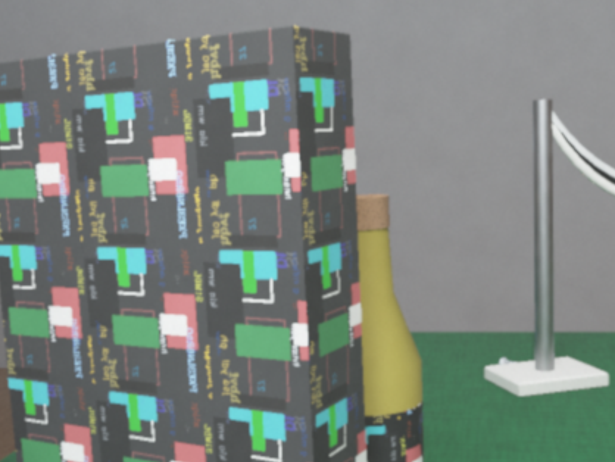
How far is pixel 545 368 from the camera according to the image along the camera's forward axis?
945 mm

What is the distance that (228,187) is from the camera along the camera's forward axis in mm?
425

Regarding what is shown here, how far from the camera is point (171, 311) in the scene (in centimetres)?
45.1

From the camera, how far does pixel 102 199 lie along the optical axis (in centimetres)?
46.4

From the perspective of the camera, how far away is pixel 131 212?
0.456 meters

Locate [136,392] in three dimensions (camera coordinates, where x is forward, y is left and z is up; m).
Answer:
(0.468, 0.088, -0.083)

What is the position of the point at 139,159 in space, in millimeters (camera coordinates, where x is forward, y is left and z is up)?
(450, 82, 35)

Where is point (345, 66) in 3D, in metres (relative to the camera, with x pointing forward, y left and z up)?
(0.443, -0.018, 0.078)

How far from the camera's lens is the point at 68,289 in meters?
0.483

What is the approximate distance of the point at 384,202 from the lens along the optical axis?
1.651 feet

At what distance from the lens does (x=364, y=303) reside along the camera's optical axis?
0.501 metres

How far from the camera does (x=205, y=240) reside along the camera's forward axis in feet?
1.429

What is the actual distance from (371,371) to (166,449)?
0.116m
